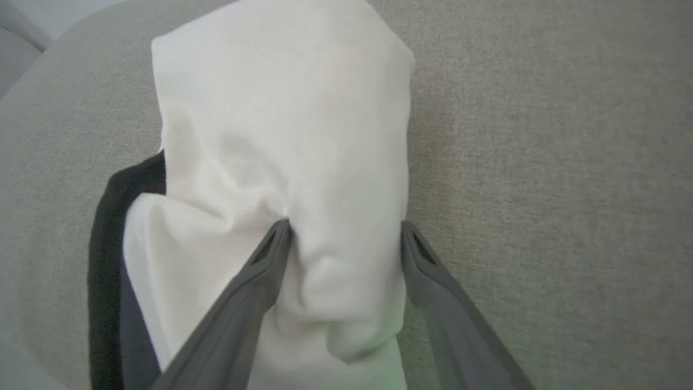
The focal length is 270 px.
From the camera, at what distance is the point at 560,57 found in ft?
0.531

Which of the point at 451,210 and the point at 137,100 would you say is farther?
the point at 137,100

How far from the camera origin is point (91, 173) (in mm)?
206

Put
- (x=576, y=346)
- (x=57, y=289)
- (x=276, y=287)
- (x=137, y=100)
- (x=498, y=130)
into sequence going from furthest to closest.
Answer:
(x=137, y=100)
(x=57, y=289)
(x=498, y=130)
(x=576, y=346)
(x=276, y=287)

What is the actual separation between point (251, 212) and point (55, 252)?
20.9cm

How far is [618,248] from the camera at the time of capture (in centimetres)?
11.5

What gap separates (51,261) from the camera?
196 millimetres

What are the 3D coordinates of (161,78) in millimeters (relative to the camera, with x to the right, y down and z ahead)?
(-81, -51, 116)

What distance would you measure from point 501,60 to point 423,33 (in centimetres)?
5.9

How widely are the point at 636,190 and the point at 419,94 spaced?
0.397 feet

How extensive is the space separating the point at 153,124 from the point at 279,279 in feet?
0.644

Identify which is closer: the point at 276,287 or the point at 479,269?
the point at 276,287

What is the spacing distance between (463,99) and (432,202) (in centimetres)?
7.0

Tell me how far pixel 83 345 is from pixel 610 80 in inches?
14.66

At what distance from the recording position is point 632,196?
0.121m

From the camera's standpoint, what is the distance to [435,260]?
0.087 metres

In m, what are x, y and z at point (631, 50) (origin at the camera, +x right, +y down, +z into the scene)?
(0.178, -0.089, 0.155)

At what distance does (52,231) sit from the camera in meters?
0.202

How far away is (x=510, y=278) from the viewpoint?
0.120m

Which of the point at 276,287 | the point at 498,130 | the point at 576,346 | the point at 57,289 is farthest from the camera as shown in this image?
the point at 57,289

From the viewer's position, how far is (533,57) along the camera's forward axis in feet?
0.543

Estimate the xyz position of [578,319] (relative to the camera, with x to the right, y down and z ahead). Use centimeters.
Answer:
(10.0, 5.3, 11.0)

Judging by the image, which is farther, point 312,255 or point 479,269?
point 479,269
